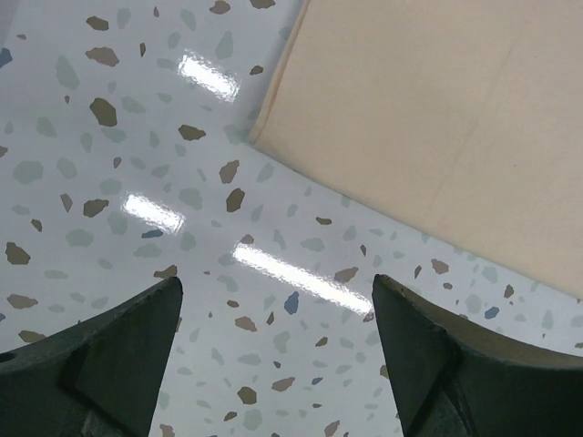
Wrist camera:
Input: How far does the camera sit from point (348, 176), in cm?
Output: About 29.2 centimetres.
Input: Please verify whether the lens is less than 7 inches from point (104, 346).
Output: yes
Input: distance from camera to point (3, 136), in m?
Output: The camera is 0.246 metres from point (3, 136).
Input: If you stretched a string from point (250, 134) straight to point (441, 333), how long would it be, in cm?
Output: Just about 22.1 centimetres.
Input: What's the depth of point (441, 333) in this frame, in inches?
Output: 3.3 inches or so.
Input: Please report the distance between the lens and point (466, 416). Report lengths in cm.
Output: The depth is 7.1 centimetres.
